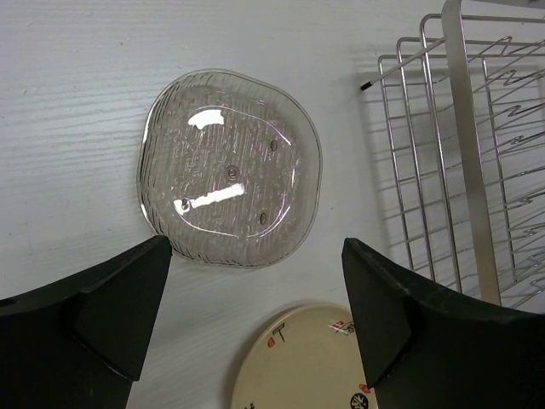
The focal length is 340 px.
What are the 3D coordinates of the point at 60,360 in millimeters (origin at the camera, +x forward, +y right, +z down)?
(74, -46, 34)

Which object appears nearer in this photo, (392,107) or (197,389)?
(197,389)

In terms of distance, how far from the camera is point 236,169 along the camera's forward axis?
0.268m

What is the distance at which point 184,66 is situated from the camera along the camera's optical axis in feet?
0.832

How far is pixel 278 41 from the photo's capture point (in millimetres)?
292

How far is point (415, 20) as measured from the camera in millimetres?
373

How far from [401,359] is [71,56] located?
0.254 metres

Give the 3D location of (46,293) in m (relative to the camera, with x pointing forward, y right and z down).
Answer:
(0.083, -0.055, 0.022)

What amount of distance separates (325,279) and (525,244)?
1.124ft

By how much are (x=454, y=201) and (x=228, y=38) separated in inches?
12.27

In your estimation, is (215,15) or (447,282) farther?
(447,282)

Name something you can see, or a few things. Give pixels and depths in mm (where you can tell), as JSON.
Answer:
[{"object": "rack", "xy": [459, 153]}, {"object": "translucent plate", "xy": [230, 166], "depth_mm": 266}]

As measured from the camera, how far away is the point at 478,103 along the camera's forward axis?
0.422 meters

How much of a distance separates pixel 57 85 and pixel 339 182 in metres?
0.237

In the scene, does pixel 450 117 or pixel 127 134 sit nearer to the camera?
pixel 127 134

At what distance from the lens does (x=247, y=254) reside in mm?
262

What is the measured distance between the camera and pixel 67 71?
0.218 meters

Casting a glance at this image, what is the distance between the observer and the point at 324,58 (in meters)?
0.314
